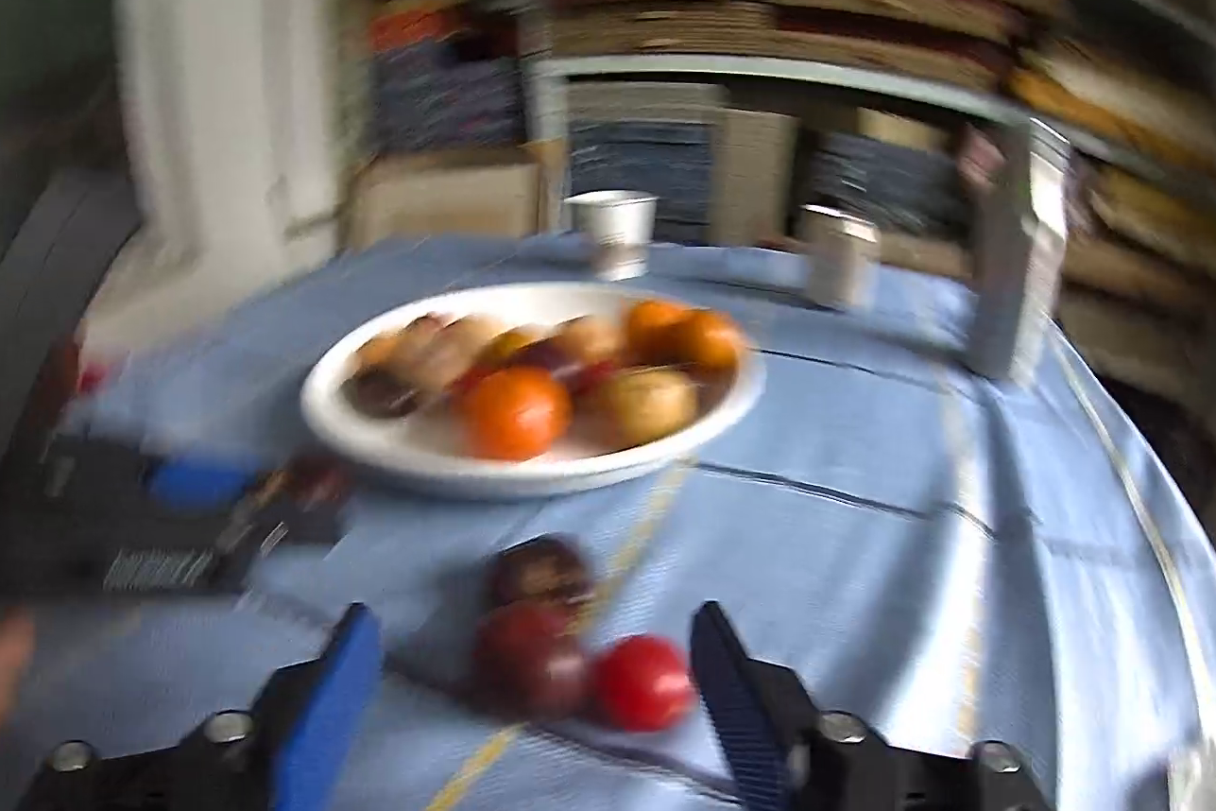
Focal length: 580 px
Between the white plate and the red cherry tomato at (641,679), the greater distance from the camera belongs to the white plate.
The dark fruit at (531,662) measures 0.03 metres across.
